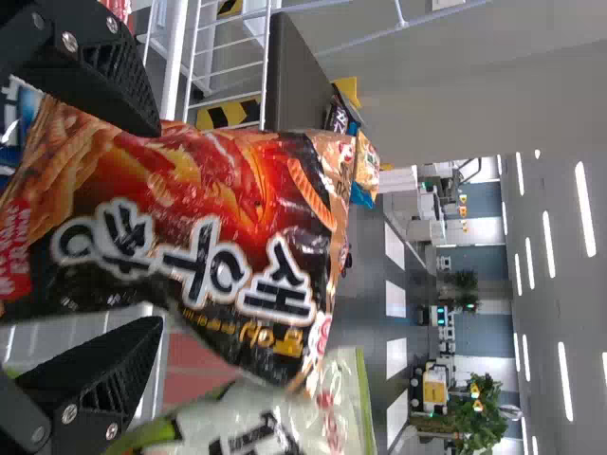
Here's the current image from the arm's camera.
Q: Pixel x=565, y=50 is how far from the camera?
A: 122.7 cm
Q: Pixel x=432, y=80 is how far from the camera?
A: 138.1 cm
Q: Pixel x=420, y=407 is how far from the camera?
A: 667.5 cm
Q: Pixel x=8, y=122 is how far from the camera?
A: 24.7 cm
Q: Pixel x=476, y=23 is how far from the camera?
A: 131.8 cm
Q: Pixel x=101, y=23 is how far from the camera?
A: 11.5 cm
